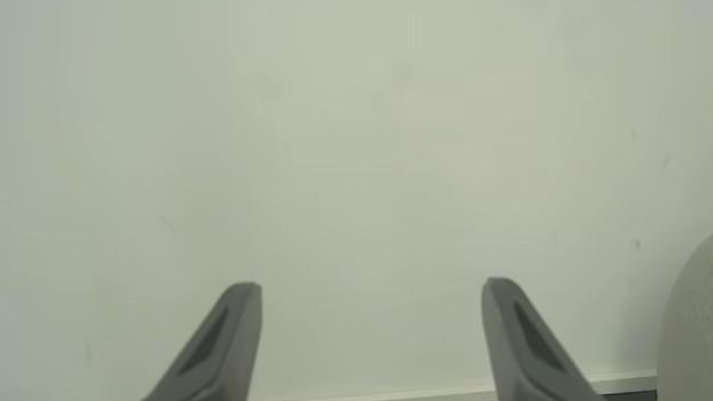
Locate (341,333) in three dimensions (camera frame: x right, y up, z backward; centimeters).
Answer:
(-2.0, -17.5, -72.6)

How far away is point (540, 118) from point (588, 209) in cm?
11.8

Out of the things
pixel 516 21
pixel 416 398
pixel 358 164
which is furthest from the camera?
pixel 416 398

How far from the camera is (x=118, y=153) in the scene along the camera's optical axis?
681 millimetres

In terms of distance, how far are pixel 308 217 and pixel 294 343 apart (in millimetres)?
188

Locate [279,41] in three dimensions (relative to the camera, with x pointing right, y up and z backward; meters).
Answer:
(-0.079, 0.165, -0.600)

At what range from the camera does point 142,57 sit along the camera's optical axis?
2.076 feet

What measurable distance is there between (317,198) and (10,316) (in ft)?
1.624

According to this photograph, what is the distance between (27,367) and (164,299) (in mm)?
274

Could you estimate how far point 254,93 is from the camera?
0.625 m

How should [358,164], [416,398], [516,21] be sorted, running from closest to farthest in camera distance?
[516,21], [358,164], [416,398]

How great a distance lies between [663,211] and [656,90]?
0.135 m

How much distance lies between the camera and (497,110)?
0.587 meters

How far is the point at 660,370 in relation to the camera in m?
0.537

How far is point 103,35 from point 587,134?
529 mm

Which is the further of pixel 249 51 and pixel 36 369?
pixel 36 369

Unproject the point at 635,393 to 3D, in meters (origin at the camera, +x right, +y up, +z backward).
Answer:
(0.358, -0.248, -0.681)

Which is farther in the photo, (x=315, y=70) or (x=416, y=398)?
(x=416, y=398)

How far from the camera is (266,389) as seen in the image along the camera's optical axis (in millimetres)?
787

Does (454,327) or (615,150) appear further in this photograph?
(454,327)

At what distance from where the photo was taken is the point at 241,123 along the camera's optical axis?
2.103 ft

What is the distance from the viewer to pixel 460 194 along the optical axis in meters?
0.628

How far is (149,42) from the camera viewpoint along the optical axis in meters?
0.624
